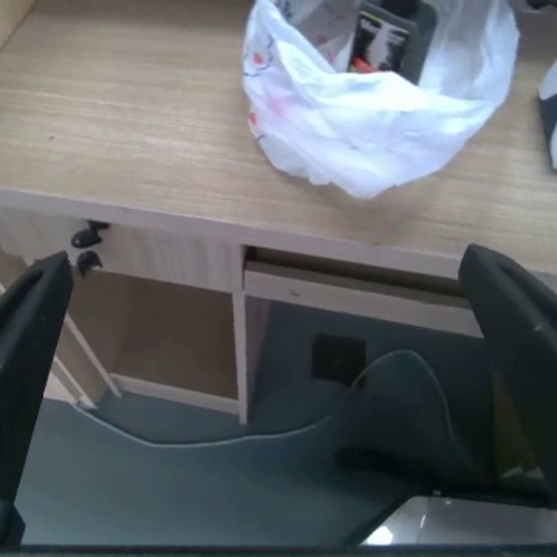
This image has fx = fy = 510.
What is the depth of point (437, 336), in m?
1.143
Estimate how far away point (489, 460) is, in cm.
99.3
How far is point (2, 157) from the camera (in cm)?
49.3
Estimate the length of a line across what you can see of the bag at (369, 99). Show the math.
Real size ≈ 21.2 cm
Edges: (249, 99), (503, 99)
Apparent size = 503 − 249 = 254 px
